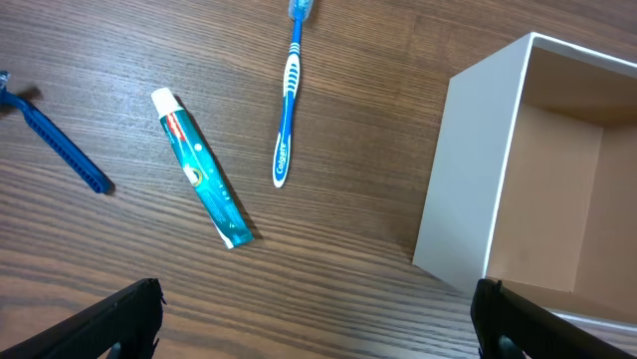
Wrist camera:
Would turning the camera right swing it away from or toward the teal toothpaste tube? Away from
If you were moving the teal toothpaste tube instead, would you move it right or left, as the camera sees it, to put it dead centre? Right
